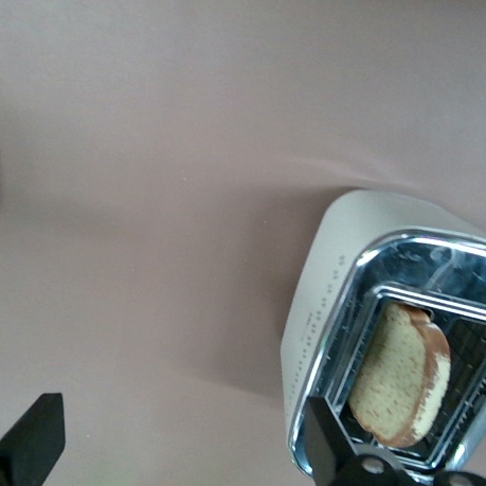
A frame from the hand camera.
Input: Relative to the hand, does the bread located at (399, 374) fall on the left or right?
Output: For the bread located at (399, 374), it's right.
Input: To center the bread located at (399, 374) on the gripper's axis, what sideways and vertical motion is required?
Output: Shift 5.8in to the right and 1.7in down.
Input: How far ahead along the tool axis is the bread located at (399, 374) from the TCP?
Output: I'd say 5.2in.
